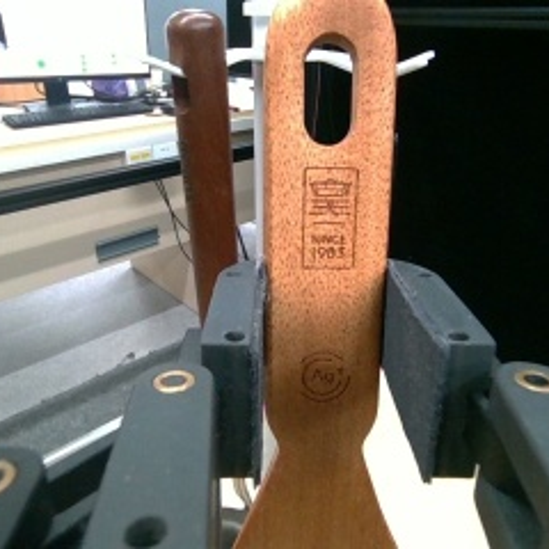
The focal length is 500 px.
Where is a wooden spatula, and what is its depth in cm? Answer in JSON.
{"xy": [328, 181], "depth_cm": 9.4}
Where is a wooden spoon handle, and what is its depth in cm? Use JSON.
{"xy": [195, 35], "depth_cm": 14.4}
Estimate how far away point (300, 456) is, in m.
0.104
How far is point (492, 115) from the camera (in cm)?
113.8
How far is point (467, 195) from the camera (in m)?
1.242
